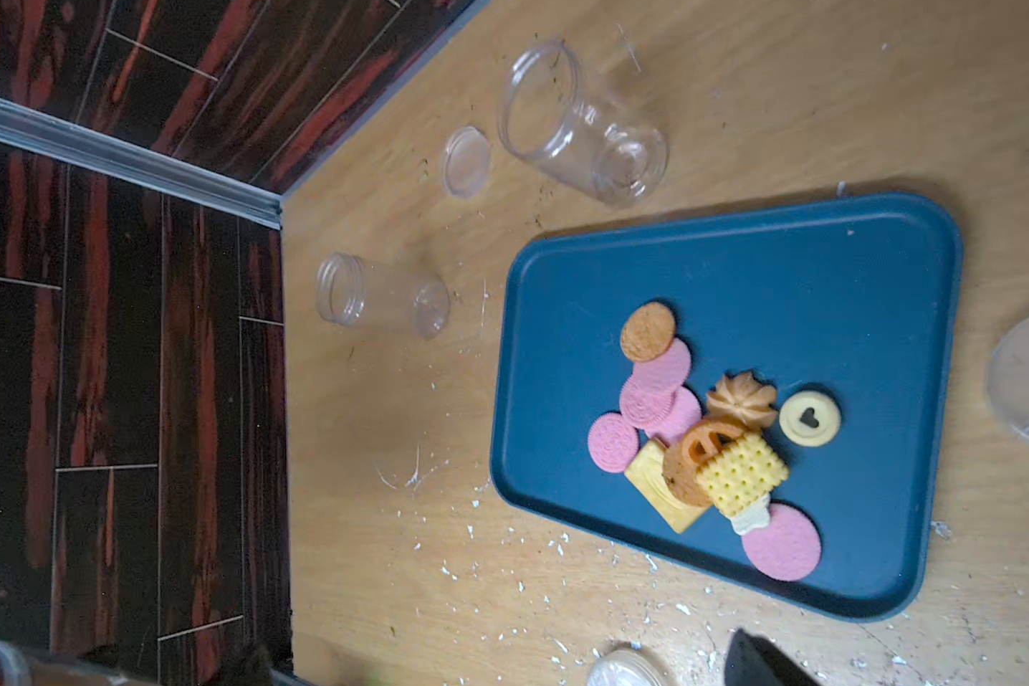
Can you see whether the blue tray located at <813, 294> or the small lid located at <469, 148> is farther from the camera? The small lid
I'm curious how wide the blue tray located at <813, 294> is. Give it in centimetres. 30.4 cm
